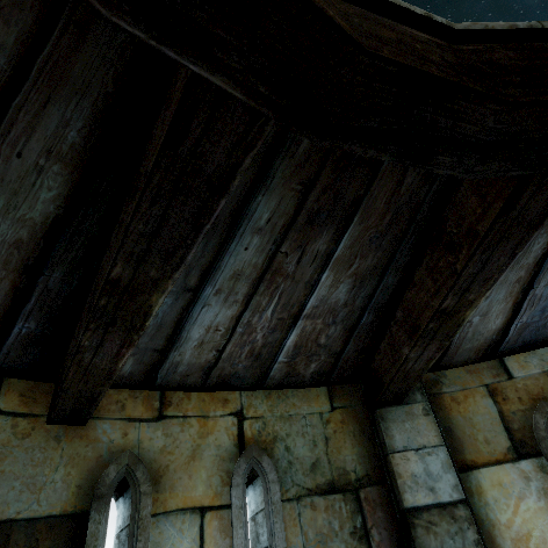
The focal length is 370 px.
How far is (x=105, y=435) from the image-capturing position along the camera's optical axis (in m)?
2.66

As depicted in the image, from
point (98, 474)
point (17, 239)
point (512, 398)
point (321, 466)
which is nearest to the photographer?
point (17, 239)

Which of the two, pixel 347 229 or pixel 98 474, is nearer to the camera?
pixel 347 229

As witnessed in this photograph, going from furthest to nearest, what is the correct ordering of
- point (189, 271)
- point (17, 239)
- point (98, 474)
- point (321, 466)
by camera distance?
point (321, 466), point (98, 474), point (189, 271), point (17, 239)

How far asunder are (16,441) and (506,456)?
11.7ft

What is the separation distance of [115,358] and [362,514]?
87.0 inches

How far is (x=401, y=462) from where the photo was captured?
2.94 meters

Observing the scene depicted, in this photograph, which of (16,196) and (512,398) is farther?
(512,398)

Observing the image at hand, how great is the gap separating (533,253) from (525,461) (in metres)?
1.87

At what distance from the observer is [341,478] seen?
2959mm

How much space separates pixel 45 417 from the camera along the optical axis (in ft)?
8.31

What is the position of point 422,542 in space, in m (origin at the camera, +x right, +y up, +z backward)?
(1.04, -1.87, -2.63)

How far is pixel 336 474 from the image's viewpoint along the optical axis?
2977mm

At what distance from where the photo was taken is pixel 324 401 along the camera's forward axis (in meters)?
3.33

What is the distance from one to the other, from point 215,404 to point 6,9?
2776mm

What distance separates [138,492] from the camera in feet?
8.35

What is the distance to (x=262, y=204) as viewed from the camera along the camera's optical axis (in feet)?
5.21

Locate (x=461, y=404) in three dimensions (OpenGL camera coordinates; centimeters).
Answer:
(167, -115, -329)

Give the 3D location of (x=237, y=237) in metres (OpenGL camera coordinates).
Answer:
(-0.17, 0.17, -1.73)

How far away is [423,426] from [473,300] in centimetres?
166

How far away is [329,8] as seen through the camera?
874 mm

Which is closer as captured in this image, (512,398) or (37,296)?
(37,296)

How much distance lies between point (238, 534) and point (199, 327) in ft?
4.81
